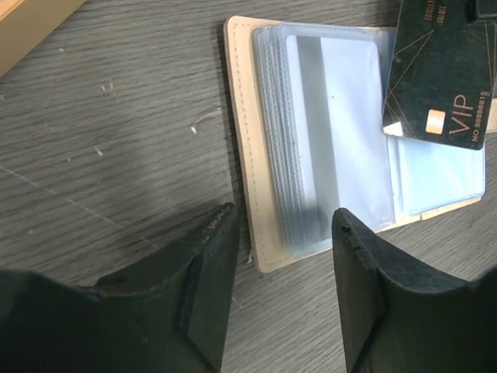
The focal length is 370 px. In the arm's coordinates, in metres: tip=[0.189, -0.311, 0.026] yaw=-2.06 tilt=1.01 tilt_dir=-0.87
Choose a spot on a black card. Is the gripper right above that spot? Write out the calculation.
Black card: at (446, 58)
Going straight down, the gripper lands at: (277, 214)
Gap right in the picture: about 0.078 m
Gap up in the picture: about 0.073 m
Picture right, in the arm's axes = (cos(yaw), sin(yaw)) = (cos(-2.06), sin(-2.06)) = (-0.470, -0.883)
Picture up, in the arm's axes = (-sin(yaw), cos(yaw)) = (0.883, -0.470)
Move = gap right * picture right + gap up * picture up = 0.078 * (-0.470, -0.883) + 0.073 * (0.883, -0.470) = (0.028, -0.103) m
Goal = tip + move = (0.189, -0.311) + (0.028, -0.103) = (0.217, -0.414) m
Length of the move = sqrt(0.028^2 + (-0.103)^2) = 0.107 m
Lined up (within 0.02 m)? 0.107 >= 0.02, so no
